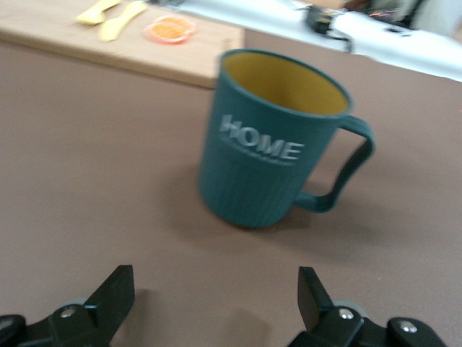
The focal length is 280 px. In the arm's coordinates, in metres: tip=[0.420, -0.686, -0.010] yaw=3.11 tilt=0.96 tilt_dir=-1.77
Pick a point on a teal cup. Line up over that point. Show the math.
Teal cup: at (279, 110)
Spot straight below the gripper: (215, 282)
Error right in the picture ≈ 0.013 m
Error up in the picture ≈ 0.039 m
Picture right, in the arm's axes = (cos(yaw), sin(yaw)) = (cos(3.11), sin(3.11)) = (-1.000, 0.032)
Picture up, in the arm's axes = (-sin(yaw), cos(yaw)) = (-0.032, -1.000)
Move = error right × picture right + error up × picture up = 0.013 × (-1.000, 0.032) + 0.039 × (-0.032, -1.000) = (-0.014, -0.039) m
New position = tip + move = (0.420, -0.686) + (-0.014, -0.039) = (0.406, -0.725) m
Distance to move = √((-0.014)² + (-0.039)²) = 0.041 m
Lined up before moving (within 0.02 m)? 0.041 ≥ 0.02, so no
